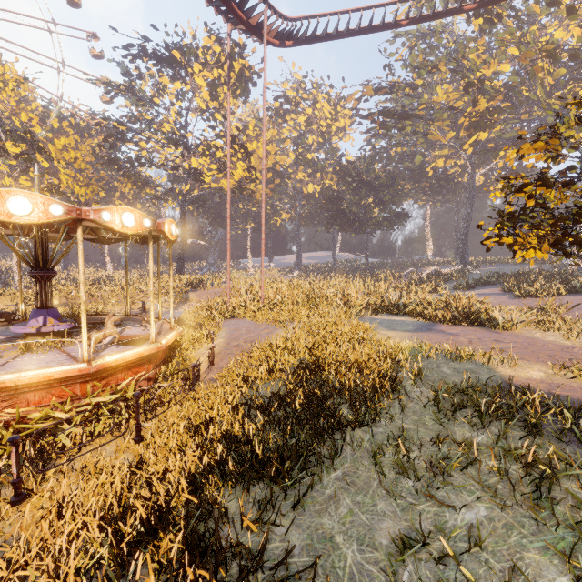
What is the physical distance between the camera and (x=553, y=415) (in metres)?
4.90

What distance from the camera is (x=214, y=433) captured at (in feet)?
20.7

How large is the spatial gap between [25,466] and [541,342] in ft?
47.9

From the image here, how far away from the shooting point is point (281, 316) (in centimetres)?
1377

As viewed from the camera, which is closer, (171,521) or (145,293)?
(171,521)

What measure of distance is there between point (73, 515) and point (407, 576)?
5.11m

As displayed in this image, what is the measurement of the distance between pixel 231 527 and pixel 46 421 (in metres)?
5.36

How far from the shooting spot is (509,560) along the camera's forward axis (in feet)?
9.58

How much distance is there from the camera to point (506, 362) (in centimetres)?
746

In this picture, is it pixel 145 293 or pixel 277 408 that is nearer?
pixel 277 408

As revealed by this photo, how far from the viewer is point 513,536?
311 cm

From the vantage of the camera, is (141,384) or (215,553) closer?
(215,553)

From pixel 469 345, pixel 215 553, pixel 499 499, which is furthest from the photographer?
pixel 469 345

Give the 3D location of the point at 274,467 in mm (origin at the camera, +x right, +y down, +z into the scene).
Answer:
(-254, 2673, 4398)

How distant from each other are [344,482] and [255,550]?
1.60m

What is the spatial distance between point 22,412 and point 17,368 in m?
0.99

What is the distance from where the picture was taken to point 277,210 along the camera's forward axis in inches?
2293

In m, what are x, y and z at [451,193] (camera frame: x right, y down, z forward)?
(26.85, -16.36, 48.69)

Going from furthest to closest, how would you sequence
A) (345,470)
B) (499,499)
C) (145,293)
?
1. (145,293)
2. (345,470)
3. (499,499)

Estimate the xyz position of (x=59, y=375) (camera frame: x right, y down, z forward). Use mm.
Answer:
(-5098, 1853, 6410)

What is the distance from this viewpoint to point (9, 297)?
23594mm

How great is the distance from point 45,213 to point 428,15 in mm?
28371

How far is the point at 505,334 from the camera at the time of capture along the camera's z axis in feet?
37.0
